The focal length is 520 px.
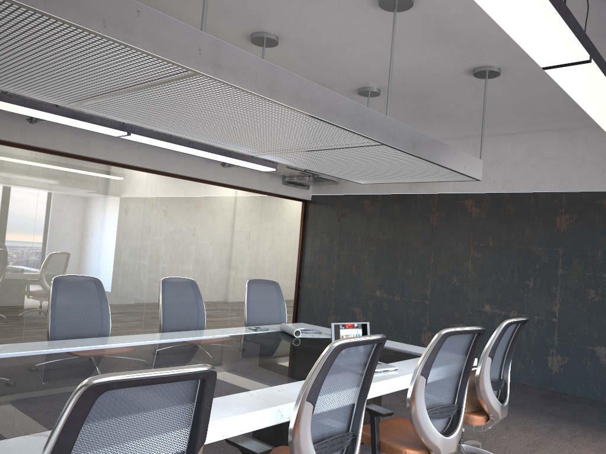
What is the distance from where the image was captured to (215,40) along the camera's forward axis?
8.28 feet

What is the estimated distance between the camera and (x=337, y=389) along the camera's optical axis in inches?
93.1

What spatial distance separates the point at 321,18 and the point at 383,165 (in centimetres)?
134

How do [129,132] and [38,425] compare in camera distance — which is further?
[129,132]

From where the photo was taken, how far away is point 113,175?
268 inches

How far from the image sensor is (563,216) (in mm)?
6744

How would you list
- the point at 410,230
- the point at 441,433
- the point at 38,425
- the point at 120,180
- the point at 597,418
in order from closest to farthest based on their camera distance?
the point at 38,425 → the point at 441,433 → the point at 597,418 → the point at 120,180 → the point at 410,230

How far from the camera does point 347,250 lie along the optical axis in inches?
352

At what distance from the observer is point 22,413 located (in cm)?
213

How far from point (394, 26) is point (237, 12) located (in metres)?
1.29

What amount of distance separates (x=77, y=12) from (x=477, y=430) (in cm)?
355

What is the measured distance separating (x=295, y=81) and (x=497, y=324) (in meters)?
5.45

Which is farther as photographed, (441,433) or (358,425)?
(441,433)

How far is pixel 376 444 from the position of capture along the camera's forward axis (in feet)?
9.70

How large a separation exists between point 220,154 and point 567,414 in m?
4.65

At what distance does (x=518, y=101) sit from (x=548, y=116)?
28.2 inches

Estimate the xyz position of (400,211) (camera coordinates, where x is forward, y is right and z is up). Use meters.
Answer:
(8.33, 1.55, 0.24)

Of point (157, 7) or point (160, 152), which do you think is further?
point (160, 152)

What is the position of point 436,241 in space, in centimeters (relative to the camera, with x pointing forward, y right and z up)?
(789, 201, -22)

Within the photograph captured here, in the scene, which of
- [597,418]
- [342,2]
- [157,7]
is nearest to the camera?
[342,2]

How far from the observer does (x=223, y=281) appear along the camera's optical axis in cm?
828

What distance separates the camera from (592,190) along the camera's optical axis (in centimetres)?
655

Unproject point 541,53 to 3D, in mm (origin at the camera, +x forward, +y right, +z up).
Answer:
(2309, 1048, 764)
